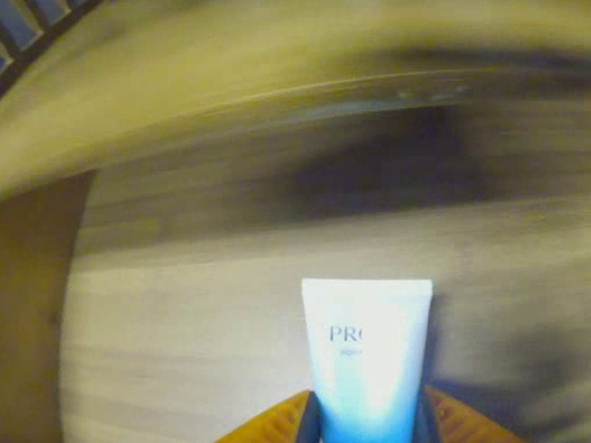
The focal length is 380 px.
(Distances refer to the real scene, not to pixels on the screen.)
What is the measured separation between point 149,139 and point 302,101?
4.6cm

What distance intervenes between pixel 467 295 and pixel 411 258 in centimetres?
3.5

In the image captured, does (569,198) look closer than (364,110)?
No

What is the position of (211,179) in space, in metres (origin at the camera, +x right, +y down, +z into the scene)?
(-0.057, -0.032, 0.248)

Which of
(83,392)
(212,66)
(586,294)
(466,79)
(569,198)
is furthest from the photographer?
(83,392)

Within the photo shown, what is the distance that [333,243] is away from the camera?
0.20 metres

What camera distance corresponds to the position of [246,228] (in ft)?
0.72

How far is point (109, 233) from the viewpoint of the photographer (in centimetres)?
25.4

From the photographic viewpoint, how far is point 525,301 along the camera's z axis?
152 mm

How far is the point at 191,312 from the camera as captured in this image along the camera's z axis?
0.667ft

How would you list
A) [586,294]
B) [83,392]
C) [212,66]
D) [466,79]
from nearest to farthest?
[466,79] → [212,66] → [586,294] → [83,392]

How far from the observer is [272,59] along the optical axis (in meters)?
0.11

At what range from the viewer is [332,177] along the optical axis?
0.22 meters

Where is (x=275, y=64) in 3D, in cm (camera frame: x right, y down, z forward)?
(-0.8, -5.4, 10.5)

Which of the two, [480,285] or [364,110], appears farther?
[480,285]

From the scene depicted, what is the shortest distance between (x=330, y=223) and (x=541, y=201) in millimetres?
119

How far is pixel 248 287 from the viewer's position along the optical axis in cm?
20.0

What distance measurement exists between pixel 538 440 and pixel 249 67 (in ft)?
0.68

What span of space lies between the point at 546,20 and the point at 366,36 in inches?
2.68

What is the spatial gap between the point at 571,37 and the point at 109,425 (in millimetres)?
313

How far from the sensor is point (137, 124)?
106mm

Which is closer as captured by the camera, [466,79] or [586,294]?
[466,79]

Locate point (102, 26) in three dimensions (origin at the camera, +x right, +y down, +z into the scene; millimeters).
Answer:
(-146, -160, 207)
